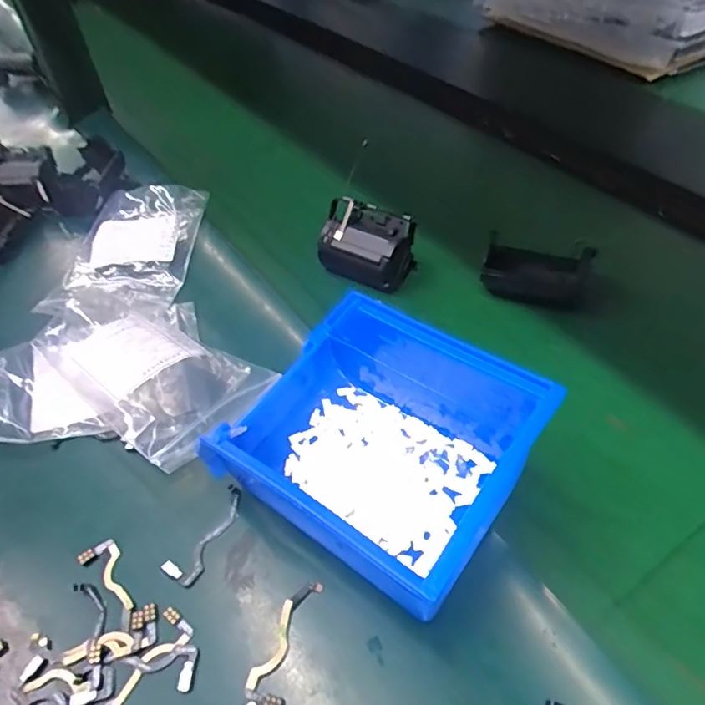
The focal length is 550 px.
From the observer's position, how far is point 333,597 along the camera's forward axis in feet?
0.850

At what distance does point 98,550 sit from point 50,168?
0.377 meters

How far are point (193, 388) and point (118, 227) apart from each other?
0.181 m

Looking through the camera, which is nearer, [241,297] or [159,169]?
[241,297]

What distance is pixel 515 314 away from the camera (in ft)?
1.272

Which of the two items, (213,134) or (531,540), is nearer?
(531,540)

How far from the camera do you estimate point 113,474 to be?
317mm

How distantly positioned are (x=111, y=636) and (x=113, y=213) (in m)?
0.332

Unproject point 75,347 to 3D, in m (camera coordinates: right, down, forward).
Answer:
(-0.174, -0.003, 0.347)

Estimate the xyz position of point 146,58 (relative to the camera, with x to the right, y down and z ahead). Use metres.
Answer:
(-0.271, -0.387, 0.725)

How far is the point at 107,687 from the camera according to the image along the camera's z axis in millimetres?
242

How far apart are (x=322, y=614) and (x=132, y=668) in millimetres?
87

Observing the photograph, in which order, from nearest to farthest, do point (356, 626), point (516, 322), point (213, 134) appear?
1. point (356, 626)
2. point (516, 322)
3. point (213, 134)

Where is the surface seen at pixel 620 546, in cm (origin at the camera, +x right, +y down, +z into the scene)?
(13.1, 9.5, 27.0)

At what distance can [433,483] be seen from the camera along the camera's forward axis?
0.284 metres

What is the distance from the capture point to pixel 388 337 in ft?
0.943

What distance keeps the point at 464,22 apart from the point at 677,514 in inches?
41.04

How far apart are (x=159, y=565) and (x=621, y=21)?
749mm

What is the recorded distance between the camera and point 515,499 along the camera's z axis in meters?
0.282

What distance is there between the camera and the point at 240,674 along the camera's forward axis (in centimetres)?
23.9

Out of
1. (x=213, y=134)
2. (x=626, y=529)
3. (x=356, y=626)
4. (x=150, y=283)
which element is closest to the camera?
(x=356, y=626)

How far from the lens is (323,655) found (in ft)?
0.798
